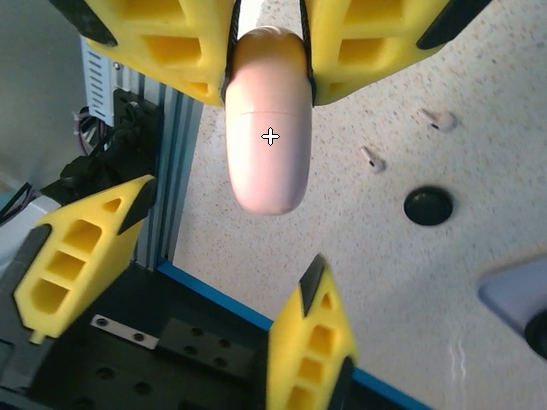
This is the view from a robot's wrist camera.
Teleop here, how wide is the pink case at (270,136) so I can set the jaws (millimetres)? 19 millimetres.
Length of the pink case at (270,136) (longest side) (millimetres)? 42 millimetres.
